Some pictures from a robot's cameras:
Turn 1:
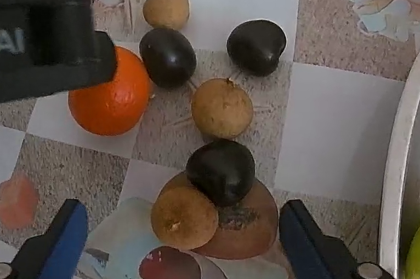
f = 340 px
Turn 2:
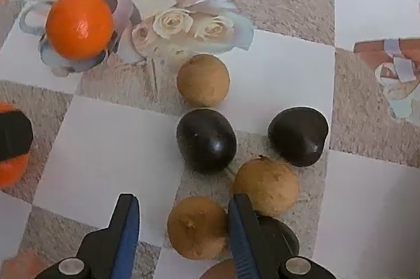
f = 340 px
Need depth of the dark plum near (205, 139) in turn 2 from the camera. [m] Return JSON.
{"estimate_m": 0.133}

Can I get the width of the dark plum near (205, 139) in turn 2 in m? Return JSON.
{"estimate_m": 0.024}

